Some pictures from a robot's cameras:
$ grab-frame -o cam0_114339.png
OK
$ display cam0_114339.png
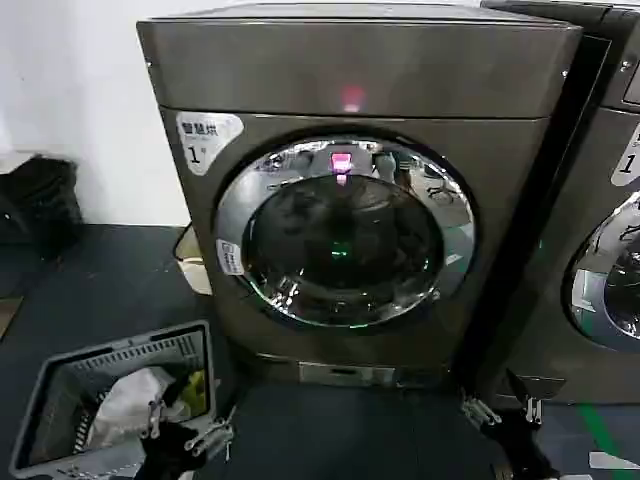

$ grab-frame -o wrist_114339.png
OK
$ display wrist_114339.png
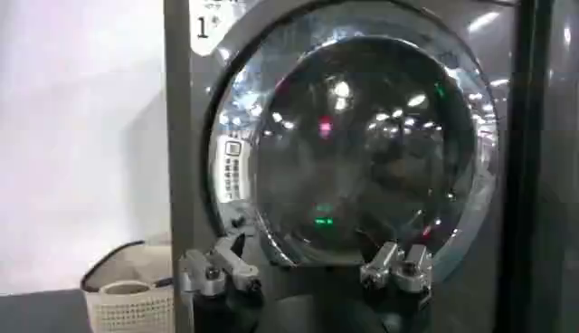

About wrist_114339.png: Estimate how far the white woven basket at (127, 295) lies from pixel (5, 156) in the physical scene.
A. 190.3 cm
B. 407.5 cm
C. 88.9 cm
C. 88.9 cm

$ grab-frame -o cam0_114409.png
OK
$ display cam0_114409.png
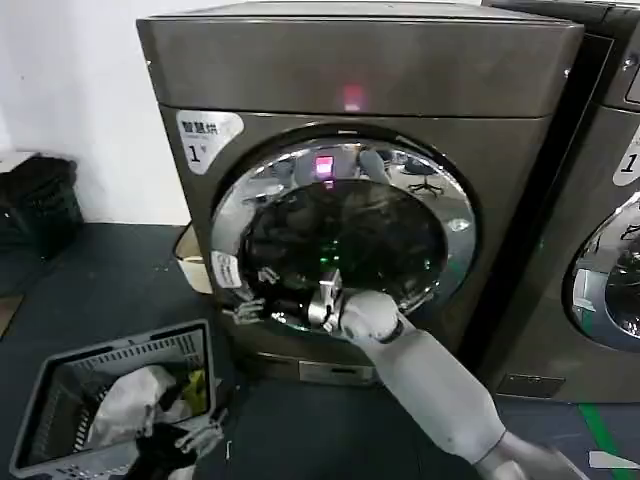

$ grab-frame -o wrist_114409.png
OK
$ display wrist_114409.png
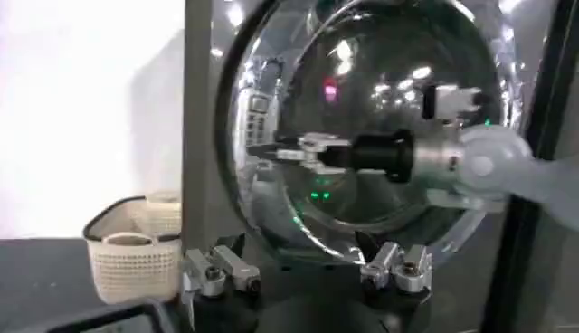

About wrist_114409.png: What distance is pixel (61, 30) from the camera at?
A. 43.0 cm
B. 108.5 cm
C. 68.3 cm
B. 108.5 cm

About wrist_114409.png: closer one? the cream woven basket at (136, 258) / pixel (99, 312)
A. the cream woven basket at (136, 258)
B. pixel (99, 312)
B. pixel (99, 312)

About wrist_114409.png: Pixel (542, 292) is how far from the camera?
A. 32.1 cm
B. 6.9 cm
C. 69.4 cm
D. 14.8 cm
C. 69.4 cm

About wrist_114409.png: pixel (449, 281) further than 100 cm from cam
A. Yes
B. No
B. No

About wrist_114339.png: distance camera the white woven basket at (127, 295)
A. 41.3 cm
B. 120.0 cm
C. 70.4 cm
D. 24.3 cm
C. 70.4 cm

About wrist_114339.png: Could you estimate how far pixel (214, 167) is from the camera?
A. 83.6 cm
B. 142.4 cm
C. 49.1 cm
C. 49.1 cm

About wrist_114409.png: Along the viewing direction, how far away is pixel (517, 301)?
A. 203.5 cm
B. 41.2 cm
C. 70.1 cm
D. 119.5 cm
C. 70.1 cm

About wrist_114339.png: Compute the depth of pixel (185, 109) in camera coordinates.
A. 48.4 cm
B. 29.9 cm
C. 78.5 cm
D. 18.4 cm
A. 48.4 cm

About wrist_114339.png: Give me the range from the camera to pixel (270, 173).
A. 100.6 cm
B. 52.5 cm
B. 52.5 cm

